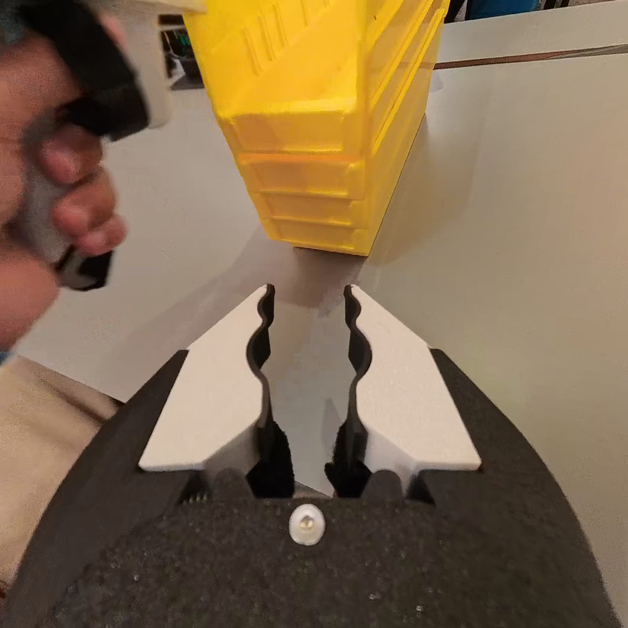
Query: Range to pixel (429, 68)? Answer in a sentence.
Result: From the viewpoint of this photo, pixel (429, 68) is 12.6 inches away.
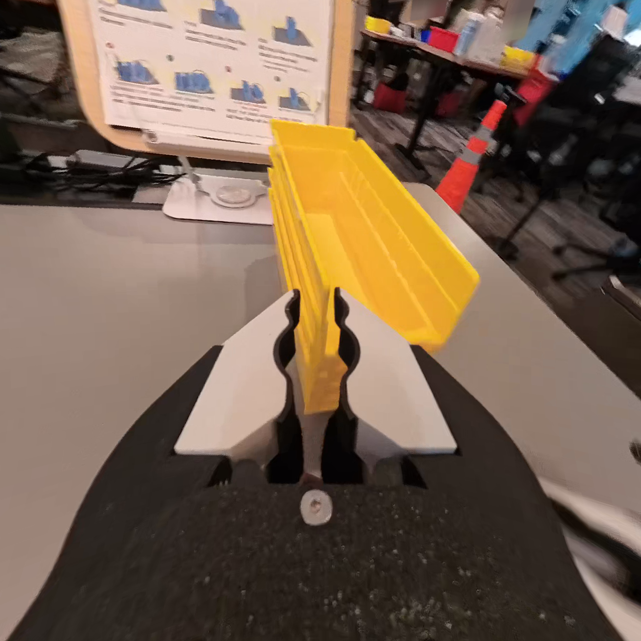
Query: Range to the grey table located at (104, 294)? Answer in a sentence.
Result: From the viewpoint of this photo, the grey table located at (104, 294) is 13.3 inches away.
